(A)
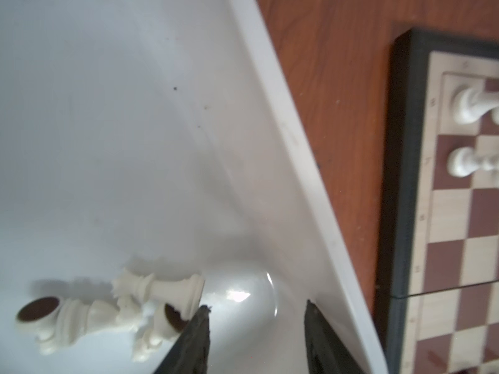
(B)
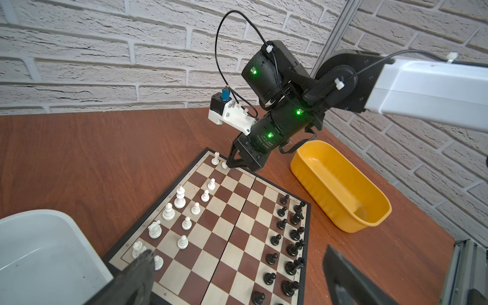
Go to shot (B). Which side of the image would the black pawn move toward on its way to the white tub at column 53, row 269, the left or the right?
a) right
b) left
b

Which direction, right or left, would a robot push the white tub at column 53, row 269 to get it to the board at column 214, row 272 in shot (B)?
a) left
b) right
b

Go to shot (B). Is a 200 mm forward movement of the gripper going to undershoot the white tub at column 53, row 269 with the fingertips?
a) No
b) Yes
a

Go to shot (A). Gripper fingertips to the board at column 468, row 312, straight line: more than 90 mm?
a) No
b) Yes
b

